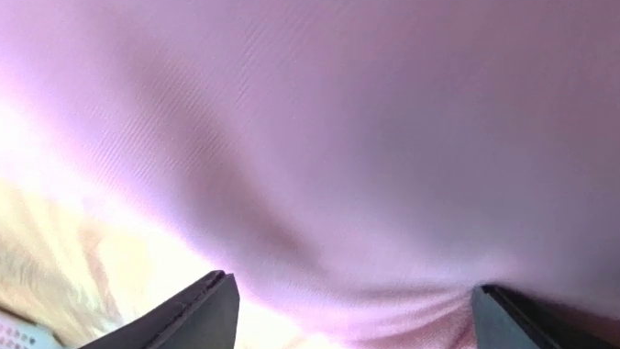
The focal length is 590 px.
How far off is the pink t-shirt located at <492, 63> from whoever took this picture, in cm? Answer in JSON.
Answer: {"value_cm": 10}
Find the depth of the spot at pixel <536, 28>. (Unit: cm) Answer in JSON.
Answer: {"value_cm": 10}
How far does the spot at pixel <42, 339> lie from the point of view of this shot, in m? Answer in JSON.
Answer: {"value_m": 0.77}
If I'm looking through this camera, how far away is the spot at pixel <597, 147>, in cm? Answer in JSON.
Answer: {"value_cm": 10}
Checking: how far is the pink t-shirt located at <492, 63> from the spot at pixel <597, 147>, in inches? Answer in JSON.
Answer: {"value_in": 1}
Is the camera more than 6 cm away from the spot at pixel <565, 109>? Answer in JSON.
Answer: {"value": true}
